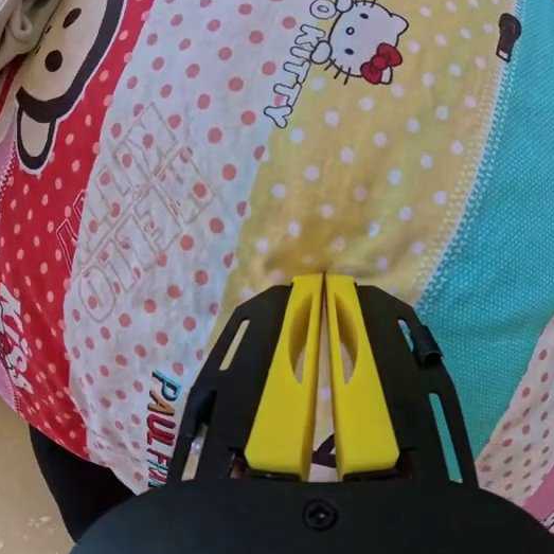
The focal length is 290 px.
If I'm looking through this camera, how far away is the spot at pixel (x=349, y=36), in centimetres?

12.5 centimetres

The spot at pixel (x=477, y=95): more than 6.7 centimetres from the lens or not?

Yes

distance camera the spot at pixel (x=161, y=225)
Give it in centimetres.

16.1 centimetres

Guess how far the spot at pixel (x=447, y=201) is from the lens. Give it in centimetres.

13.8 centimetres

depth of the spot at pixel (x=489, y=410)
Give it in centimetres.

15.9 centimetres

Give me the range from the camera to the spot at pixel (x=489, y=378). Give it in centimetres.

15.5 centimetres

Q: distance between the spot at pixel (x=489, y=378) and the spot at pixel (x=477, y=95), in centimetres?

17.8 centimetres

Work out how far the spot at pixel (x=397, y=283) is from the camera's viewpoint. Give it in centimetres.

15.2 centimetres

